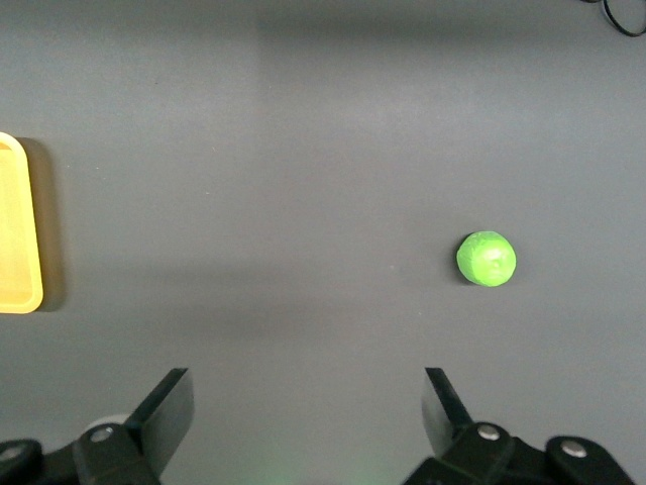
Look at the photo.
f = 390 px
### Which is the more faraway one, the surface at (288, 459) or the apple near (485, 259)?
the surface at (288, 459)

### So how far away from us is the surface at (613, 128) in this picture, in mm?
about 535 millimetres

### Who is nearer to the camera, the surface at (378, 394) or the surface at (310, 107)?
the surface at (310, 107)

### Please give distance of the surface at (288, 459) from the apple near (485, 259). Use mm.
about 460 millimetres

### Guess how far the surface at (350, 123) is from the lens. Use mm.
about 542 millimetres

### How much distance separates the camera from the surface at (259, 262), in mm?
about 585 millimetres

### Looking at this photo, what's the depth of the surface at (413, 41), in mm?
about 519 millimetres

